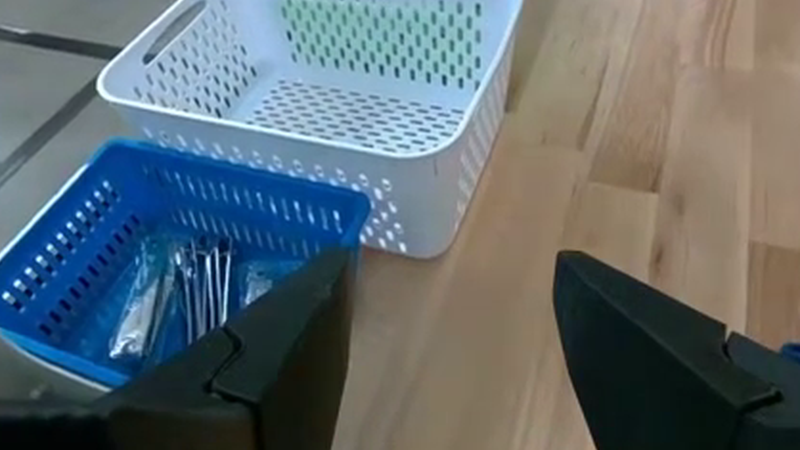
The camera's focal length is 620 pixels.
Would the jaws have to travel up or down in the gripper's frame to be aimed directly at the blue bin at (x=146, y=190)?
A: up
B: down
B
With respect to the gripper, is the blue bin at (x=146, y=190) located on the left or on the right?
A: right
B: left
B
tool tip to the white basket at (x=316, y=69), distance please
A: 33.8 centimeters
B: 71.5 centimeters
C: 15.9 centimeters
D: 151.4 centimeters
A
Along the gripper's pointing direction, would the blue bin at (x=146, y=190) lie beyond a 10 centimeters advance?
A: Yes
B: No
A
